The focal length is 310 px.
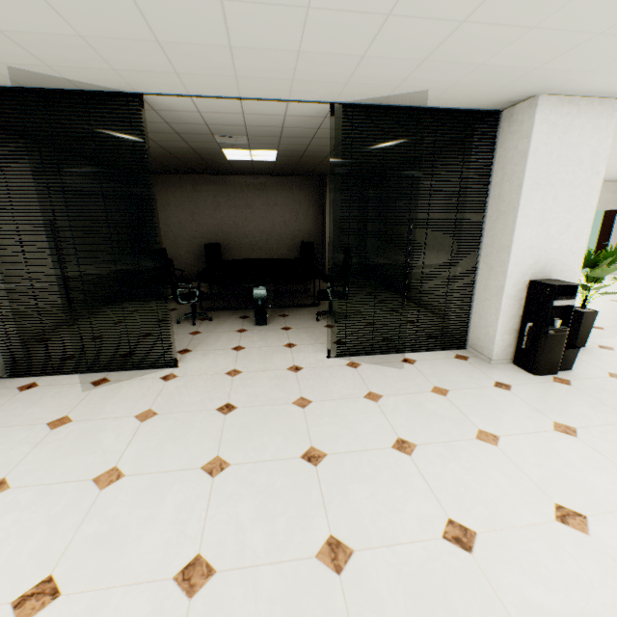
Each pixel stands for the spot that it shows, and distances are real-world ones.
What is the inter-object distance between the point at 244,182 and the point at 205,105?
564cm

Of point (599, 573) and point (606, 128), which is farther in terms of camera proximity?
point (606, 128)

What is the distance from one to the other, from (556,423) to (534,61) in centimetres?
308

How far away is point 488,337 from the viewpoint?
3992 millimetres

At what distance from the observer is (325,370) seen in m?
3.81

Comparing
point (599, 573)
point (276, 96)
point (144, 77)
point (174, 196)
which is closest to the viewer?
point (599, 573)

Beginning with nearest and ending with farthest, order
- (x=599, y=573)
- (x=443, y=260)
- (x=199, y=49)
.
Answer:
(x=599, y=573) → (x=199, y=49) → (x=443, y=260)

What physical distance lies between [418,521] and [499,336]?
9.08 feet

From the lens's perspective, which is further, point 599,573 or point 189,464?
point 189,464

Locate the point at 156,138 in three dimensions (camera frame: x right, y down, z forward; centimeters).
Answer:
(-234, -263, 476)

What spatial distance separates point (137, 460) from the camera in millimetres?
2393

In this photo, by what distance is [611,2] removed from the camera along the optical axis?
5.90 ft

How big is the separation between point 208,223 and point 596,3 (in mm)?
8557

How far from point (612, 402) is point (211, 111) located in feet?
17.5

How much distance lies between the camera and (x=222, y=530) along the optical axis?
6.07ft

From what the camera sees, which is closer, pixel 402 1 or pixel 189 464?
pixel 402 1

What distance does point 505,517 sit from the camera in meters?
1.93

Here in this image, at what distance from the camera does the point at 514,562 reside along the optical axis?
5.49ft

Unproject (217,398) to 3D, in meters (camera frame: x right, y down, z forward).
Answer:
(-0.95, 0.94, 3.22)

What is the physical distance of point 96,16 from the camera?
1914 mm

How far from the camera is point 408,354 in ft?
14.0

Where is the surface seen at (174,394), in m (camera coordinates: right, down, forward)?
(-1.43, 0.92, 3.29)

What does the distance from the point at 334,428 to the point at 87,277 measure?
20.1 feet
